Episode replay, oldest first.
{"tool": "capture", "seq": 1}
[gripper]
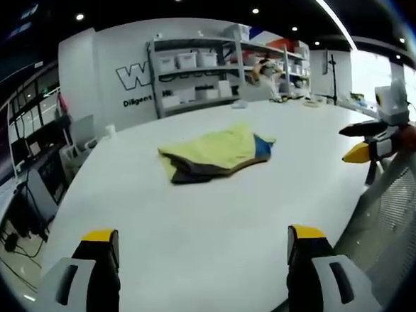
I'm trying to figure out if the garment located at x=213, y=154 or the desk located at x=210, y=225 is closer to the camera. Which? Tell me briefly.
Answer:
Looks like the desk.
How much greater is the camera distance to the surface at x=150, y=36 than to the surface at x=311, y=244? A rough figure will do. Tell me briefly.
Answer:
Close to 191 cm.
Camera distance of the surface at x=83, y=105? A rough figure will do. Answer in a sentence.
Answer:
The depth is 176 cm.
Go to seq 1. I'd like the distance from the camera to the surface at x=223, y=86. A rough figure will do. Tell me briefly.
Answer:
246 cm or so.
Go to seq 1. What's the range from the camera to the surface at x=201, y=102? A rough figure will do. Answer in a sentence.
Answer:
I'd say 235 cm.
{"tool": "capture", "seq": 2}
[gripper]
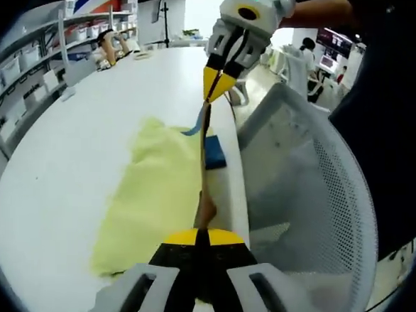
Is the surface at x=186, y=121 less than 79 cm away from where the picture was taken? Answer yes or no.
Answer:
Yes.
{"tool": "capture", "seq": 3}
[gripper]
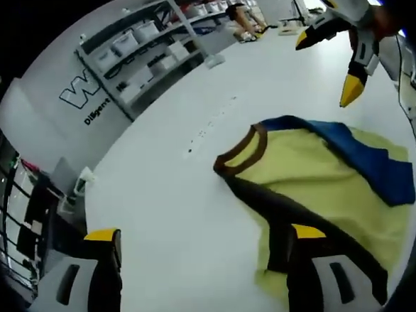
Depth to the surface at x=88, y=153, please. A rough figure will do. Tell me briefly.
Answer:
182 cm from the camera.
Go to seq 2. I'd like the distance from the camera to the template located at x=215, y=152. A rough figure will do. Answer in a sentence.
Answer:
Its depth is about 32 cm.
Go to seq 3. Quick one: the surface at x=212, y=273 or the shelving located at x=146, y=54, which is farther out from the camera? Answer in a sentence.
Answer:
It's the shelving located at x=146, y=54.
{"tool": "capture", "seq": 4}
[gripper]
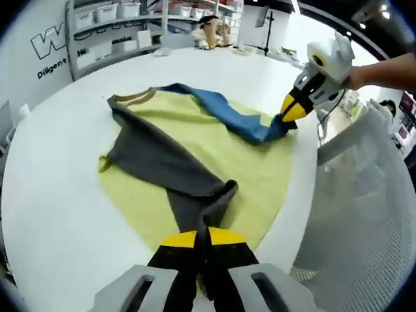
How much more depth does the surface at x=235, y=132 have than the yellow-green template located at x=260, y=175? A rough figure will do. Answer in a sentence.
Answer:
The surface at x=235, y=132 is 6 cm farther back.
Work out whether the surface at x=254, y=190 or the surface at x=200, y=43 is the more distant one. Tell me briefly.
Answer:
The surface at x=200, y=43.
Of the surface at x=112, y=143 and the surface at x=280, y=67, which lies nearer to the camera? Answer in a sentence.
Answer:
The surface at x=112, y=143 is closer to the camera.
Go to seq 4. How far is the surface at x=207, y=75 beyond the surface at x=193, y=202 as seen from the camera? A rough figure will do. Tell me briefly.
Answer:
35 cm behind.
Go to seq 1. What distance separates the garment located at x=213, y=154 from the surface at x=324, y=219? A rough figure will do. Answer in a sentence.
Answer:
It's about 31 cm.
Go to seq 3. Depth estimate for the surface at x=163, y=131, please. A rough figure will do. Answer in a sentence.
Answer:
It's about 53 cm away.
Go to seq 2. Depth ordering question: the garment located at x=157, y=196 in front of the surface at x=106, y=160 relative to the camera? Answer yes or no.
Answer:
Yes.
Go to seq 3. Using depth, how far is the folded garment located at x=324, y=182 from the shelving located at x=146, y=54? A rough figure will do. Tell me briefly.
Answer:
Around 283 cm, point to point.
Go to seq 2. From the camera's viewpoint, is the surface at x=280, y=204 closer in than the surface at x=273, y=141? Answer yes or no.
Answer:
Yes.
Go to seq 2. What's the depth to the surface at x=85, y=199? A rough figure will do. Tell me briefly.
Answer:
22 cm from the camera.
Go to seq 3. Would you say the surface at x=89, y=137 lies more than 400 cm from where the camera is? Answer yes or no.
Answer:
No.
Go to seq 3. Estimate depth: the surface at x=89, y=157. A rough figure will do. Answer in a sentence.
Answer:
It's about 185 cm away.
